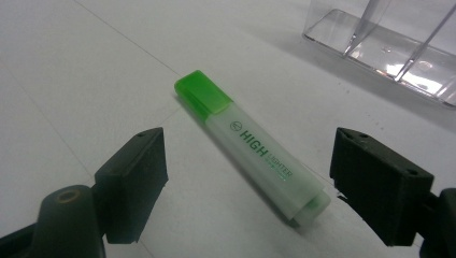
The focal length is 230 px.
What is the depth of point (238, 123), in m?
0.14
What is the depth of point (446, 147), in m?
0.15
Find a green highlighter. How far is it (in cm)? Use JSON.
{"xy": [251, 147], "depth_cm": 13.4}
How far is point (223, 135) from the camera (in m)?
0.14
